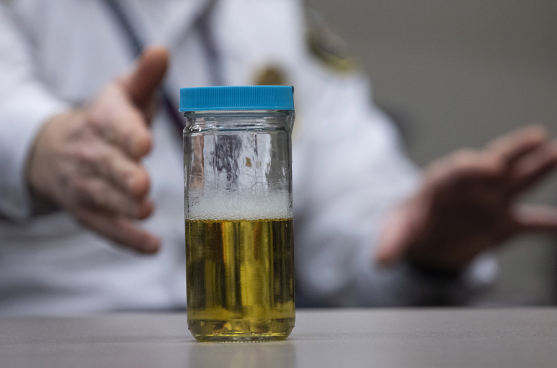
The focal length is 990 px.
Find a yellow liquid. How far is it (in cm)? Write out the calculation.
Pixel: (240, 279)
Endpoints: (238, 221), (241, 340)
Apparent span = √((241 - 238)² + (340 - 221)²) = 119 px
Actual span ≈ 6.5 cm
Depth = focal length × actual span / apparent span = 990 × 6.5 / 119 = 54.1 cm
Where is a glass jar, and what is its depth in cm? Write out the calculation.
Pixel: (238, 212)
Endpoints: (236, 88), (241, 339)
Apparent span = √((241 - 236)² + (339 - 88)²) = 251 px
Actual span ≈ 14.0 cm
Depth = focal length × actual span / apparent span = 990 × 14.0 / 251 = 55.2 cm
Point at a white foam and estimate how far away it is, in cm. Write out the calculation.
Pixel: (240, 207)
Endpoints: (189, 209), (290, 205)
Apparent span = √((290 - 189)² + (209 - 205)²) = 101 px
Actual span ≈ 5.7 cm
Depth = focal length × actual span / apparent span = 990 × 5.7 / 101 = 55.9 cm
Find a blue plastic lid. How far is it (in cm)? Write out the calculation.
Pixel: (236, 98)
Endpoints: (179, 99), (292, 96)
Apparent span = √((292 - 179)² + (99 - 96)²) = 113 px
Actual span ≈ 6.2 cm
Depth = focal length × actual span / apparent span = 990 × 6.2 / 113 = 54.3 cm
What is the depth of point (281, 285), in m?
0.549
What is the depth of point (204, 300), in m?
0.545
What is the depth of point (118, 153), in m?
0.778
